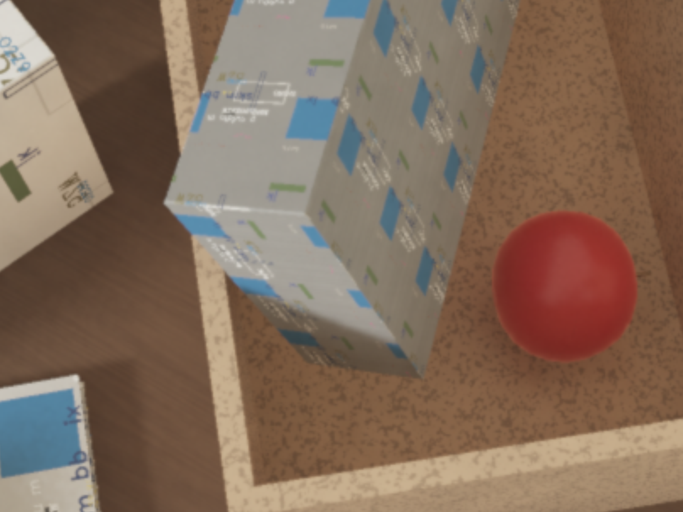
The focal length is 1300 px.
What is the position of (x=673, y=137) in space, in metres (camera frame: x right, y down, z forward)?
(0.173, -0.062, 0.681)

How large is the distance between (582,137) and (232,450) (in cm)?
33.0

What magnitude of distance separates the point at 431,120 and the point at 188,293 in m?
0.211

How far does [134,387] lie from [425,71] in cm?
25.6

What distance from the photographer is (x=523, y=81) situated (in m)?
0.766

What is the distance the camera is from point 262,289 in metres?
0.545

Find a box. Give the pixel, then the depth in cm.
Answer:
(352, 120), 49.4 cm

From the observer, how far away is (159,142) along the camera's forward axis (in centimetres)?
75.6

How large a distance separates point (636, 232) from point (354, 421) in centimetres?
19.3

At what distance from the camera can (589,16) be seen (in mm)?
781

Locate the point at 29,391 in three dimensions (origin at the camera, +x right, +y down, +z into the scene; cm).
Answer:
(-16.6, 7.2, 68.9)

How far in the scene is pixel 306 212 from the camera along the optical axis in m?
0.465

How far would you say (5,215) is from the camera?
682 millimetres

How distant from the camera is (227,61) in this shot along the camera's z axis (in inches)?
20.06

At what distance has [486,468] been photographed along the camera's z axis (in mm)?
519
